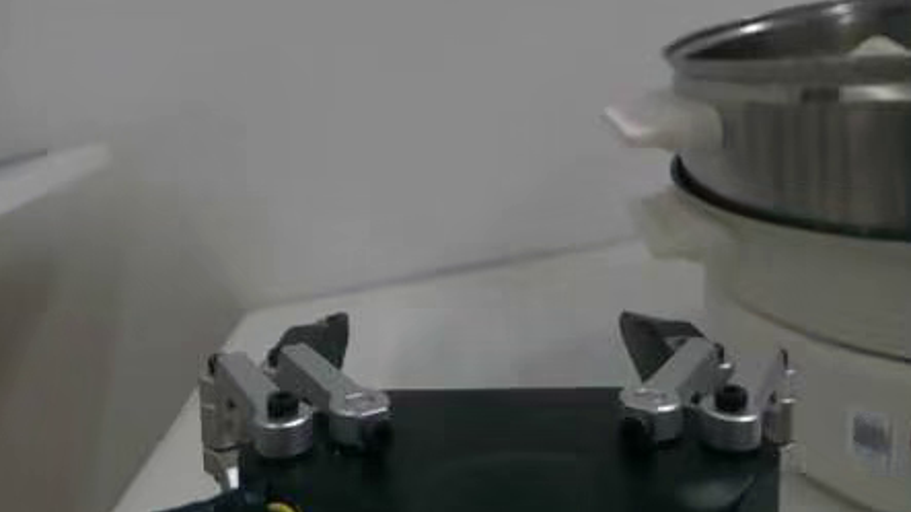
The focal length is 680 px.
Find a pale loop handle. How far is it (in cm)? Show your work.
Pixel: (665, 122)
Opposite edges: (607, 121), (720, 121)
Apparent span = 720 - 607 = 113 px
Real span ≈ 6.0 cm
Distance from the camera = focal length · real span / apparent span = 680 · 6.0 / 113 = 36.1 cm
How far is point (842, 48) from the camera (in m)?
0.46
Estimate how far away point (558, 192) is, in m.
0.69
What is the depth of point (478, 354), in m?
0.54
